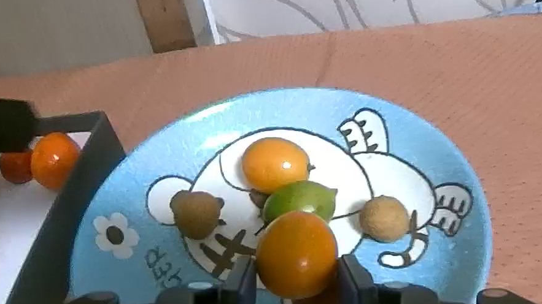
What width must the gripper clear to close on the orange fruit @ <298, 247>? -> 1 inch or so.
